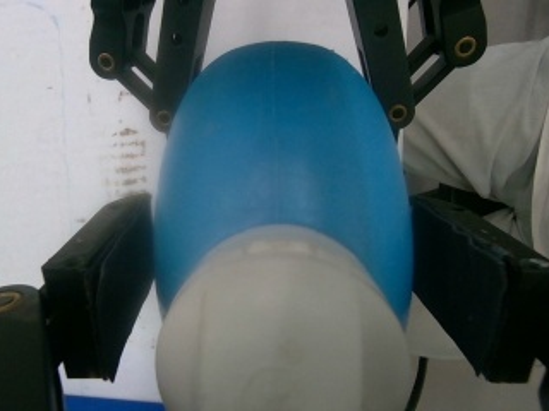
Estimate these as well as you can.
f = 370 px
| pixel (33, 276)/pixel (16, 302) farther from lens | pixel (33, 276) |
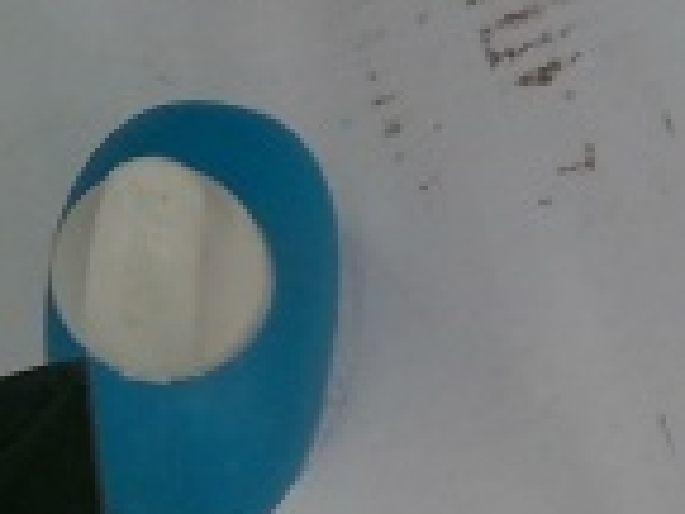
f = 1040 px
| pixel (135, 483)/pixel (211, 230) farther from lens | pixel (135, 483) |
